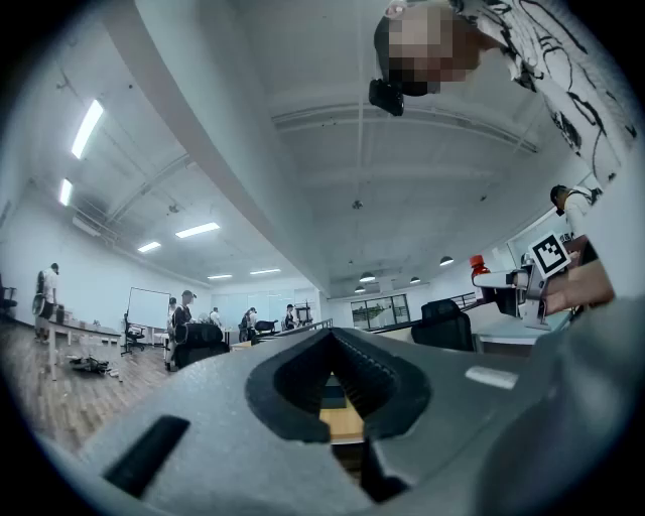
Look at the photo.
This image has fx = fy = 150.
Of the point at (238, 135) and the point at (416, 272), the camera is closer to the point at (238, 135).
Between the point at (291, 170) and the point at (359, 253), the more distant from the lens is the point at (359, 253).
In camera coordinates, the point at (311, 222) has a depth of 13 ft.
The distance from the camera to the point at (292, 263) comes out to 9 ft.
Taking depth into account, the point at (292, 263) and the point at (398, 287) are 21 ft apart.
